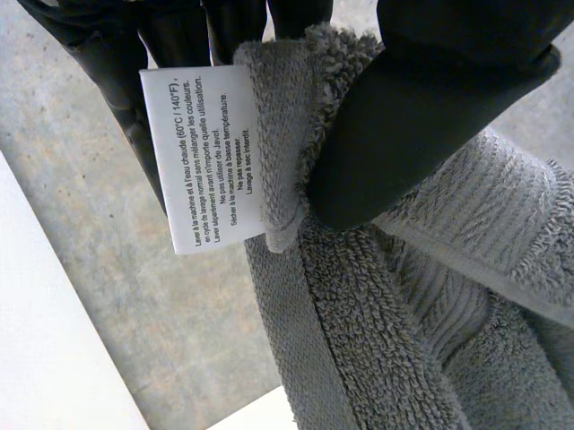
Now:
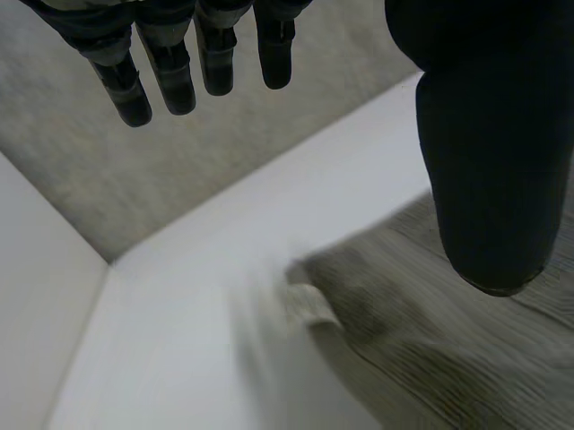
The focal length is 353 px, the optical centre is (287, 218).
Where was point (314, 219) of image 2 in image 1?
out of view
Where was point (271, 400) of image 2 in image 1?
out of view
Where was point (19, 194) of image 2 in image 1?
[113, 390]
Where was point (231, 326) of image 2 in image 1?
out of view
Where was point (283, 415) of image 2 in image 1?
out of view
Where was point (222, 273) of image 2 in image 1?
out of view
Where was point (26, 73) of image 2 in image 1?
[140, 292]
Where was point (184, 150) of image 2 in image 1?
[245, 352]
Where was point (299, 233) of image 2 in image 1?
out of view
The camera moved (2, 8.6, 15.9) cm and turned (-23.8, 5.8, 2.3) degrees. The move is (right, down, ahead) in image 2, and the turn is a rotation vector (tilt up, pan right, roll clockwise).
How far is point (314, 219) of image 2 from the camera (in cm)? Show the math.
Match in image 1: out of view, so can't triangulate
Depth ≈ 38.6 cm
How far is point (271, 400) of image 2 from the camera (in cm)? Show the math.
Match in image 1: out of view, so can't triangulate
Depth ≈ 22.4 cm
